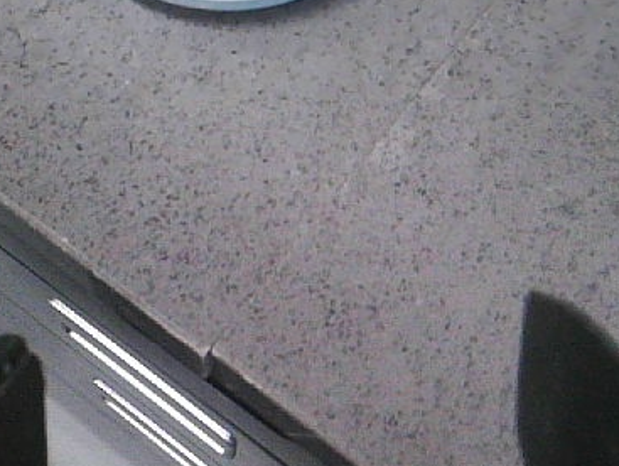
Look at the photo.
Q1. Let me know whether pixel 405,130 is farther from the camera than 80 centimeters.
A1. no

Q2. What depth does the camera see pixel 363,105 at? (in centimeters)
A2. roughly 37.8 centimeters

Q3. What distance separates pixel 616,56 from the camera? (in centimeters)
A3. roughly 40.4 centimeters

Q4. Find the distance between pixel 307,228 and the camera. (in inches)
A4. roughly 13.8 inches

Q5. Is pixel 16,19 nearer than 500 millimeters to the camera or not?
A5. yes

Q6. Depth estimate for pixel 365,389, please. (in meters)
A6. roughly 0.327 meters

